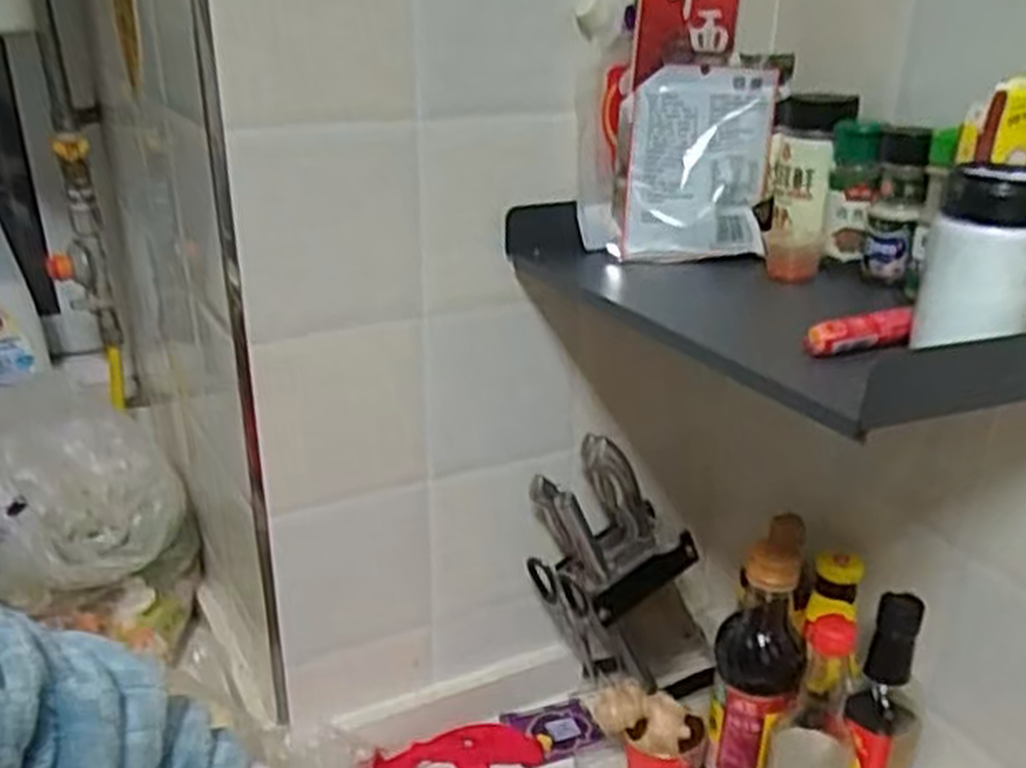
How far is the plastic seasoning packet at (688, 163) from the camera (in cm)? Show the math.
Endpoints: (697, 65), (697, 261)
Actual size ~ 15.5 cm
Size in the image = 261 - 65 = 196 px
Focal length ~ 1000 px
Depth = focal length * actual size / size in the image = 1000 * 15.5 / 196 = 79.1 cm
